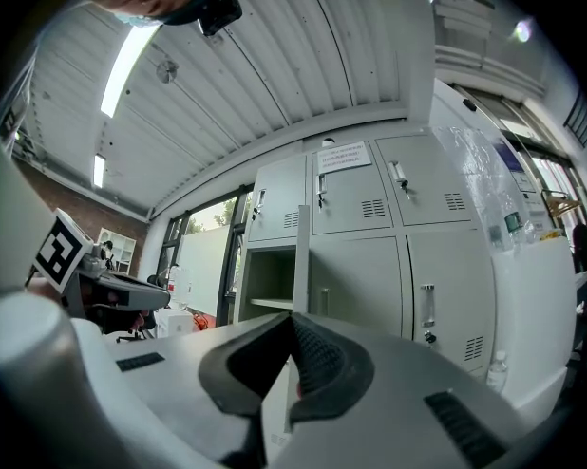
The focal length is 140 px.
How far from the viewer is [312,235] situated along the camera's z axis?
1.586ft

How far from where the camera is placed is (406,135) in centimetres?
46.2

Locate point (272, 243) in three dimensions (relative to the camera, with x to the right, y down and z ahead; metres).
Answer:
(-0.082, 0.035, 0.544)

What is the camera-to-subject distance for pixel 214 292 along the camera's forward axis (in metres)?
1.621

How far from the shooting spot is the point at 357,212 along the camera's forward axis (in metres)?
0.444

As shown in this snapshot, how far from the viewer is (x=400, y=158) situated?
0.442 metres

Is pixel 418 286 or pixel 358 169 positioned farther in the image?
pixel 358 169

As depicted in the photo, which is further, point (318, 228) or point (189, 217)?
point (189, 217)

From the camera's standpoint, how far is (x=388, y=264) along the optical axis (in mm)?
350

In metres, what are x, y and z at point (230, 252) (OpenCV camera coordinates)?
(-0.749, 0.206, 1.609)

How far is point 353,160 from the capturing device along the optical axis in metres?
0.522

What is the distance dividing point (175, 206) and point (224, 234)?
181.8 centimetres

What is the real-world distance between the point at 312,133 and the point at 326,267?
4.870 ft

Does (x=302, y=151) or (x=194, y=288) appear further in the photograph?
(x=194, y=288)

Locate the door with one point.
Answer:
[300, 269]

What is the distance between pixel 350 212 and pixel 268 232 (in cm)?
31.8

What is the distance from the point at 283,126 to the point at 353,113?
2.582 ft

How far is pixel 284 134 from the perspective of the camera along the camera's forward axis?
140.3cm
